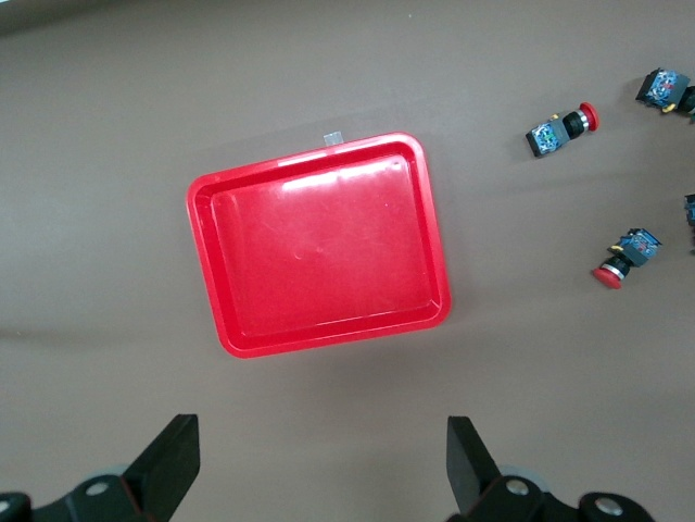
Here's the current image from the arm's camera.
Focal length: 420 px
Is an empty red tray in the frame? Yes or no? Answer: yes
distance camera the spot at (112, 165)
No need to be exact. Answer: 61 centimeters
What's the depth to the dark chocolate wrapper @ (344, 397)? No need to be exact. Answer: I don't see a dark chocolate wrapper.
